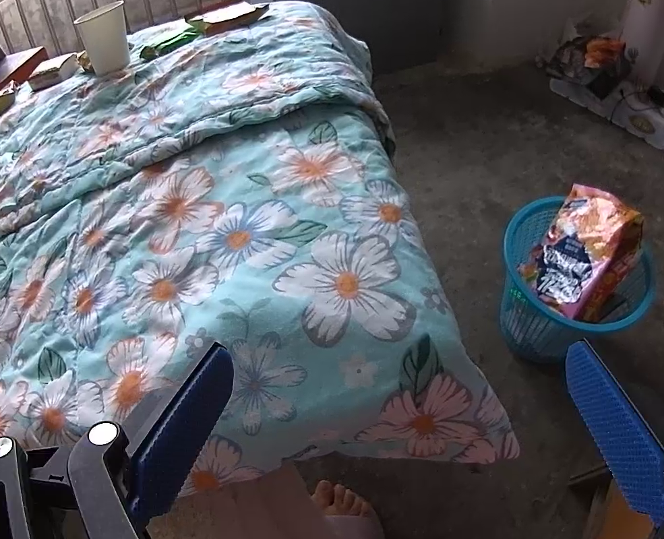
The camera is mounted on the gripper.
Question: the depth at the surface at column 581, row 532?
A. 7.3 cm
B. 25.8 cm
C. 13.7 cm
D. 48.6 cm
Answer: D

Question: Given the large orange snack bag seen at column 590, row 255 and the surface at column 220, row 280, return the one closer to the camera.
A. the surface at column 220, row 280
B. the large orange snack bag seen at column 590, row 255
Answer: A

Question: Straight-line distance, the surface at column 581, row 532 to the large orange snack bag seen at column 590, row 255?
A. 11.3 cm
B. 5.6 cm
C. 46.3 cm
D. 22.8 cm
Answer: C

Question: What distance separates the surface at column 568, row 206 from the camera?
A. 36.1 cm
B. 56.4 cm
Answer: B

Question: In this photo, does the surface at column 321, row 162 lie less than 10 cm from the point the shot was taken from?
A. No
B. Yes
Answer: A

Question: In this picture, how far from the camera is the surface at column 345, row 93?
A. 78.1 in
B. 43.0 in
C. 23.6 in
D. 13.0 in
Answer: D

